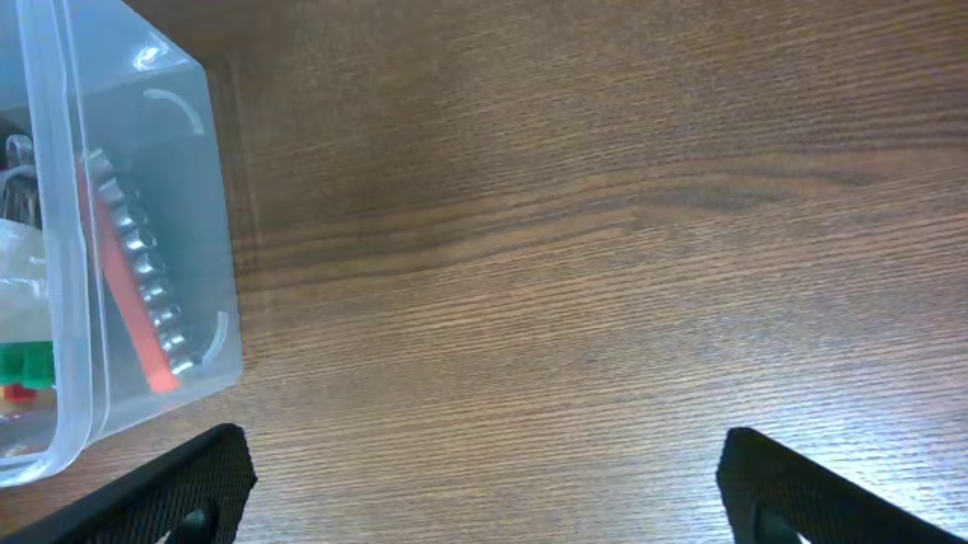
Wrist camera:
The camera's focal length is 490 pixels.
Prompt: Quick one: fingertip distance to the container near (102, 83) in meters? Just the number.
Response: 0.282

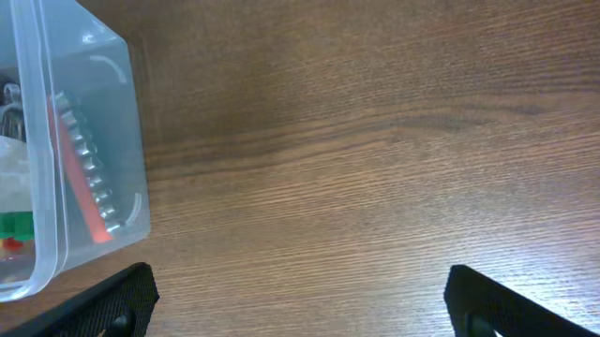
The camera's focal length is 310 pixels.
Prompt: Quick one: fingertip distance to the container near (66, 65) in meters? Just the number.
Response: 0.279

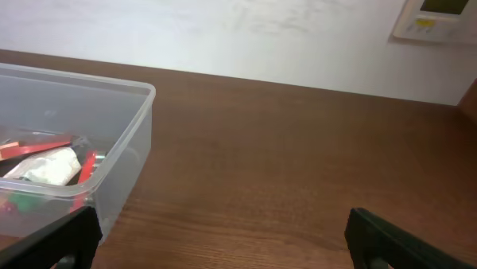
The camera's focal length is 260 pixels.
Prompt: Quick one: fingertip distance to the container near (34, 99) in meters? Just the number.
Response: 0.375

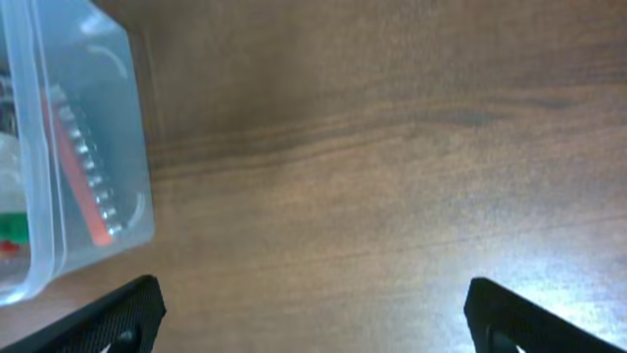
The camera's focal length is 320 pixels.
Prompt: Quick one: fingertip distance to the container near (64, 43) in meters? Just the number.
Response: 0.279

